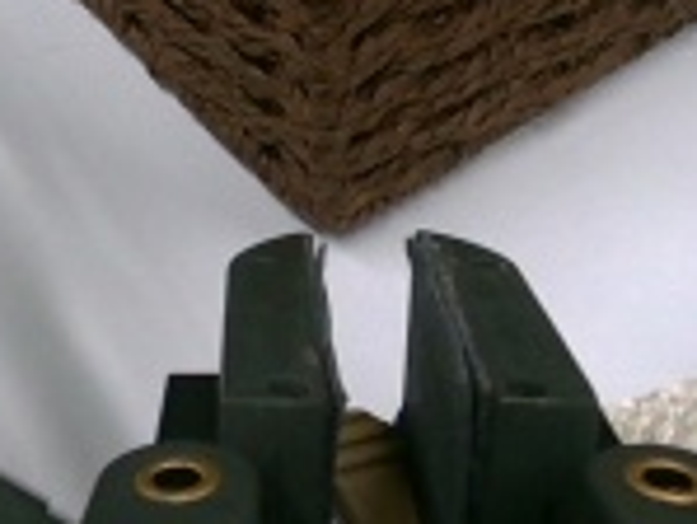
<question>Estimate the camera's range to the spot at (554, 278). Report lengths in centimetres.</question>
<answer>19.7 cm</answer>
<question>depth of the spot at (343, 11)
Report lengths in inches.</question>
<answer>6.4 in</answer>
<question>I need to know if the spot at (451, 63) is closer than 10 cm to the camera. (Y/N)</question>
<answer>N</answer>
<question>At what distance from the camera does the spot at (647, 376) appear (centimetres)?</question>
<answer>18.4 cm</answer>
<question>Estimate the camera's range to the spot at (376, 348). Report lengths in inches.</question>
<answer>7.4 in</answer>
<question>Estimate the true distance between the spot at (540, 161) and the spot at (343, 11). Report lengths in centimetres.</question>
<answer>6.9 cm</answer>
